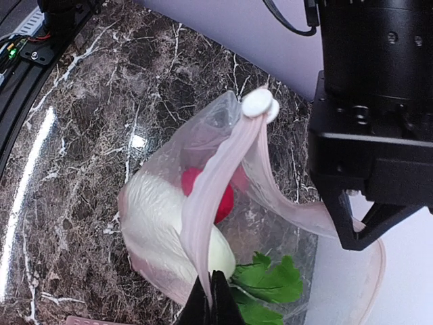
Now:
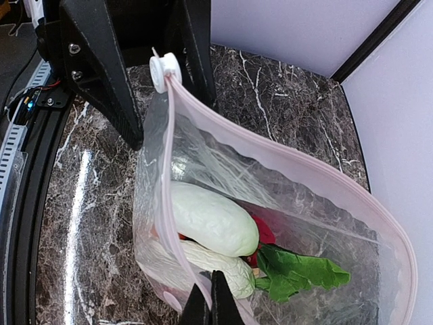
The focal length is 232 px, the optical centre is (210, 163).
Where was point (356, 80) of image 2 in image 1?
hidden
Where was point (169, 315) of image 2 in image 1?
[110, 298]
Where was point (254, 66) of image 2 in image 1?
[243, 72]
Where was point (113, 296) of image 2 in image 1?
[59, 270]
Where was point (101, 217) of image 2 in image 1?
[60, 190]
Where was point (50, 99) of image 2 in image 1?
[35, 53]
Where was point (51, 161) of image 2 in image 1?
[21, 118]
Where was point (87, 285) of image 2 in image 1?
[35, 255]
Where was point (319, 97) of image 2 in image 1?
[296, 120]
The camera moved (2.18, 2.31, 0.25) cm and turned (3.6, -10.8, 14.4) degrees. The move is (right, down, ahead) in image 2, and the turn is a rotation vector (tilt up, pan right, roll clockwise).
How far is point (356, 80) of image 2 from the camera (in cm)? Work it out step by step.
In image 1: hidden, so can't triangulate
Depth by eye ≈ 60.2 cm
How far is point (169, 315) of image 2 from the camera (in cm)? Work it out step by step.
In image 1: (110, 298)
Lens distortion: too large to triangulate
Depth by eye ≈ 30.1 cm
